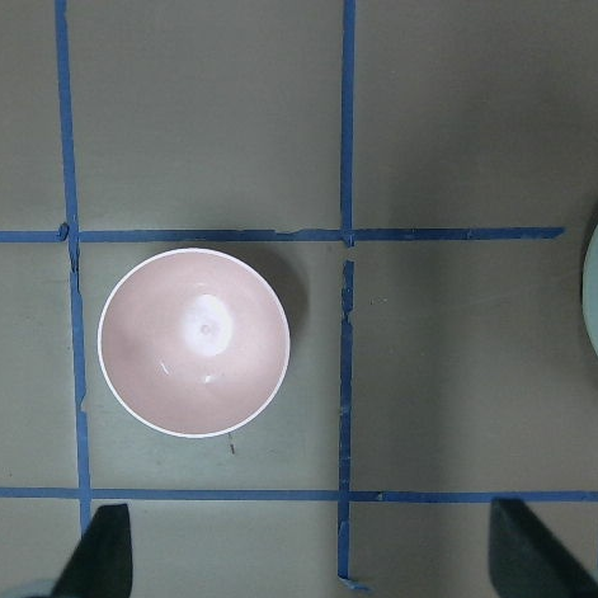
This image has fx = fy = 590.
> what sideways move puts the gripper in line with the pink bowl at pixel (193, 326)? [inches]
left 2.9 in
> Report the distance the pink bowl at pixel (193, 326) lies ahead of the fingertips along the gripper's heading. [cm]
35.8 cm
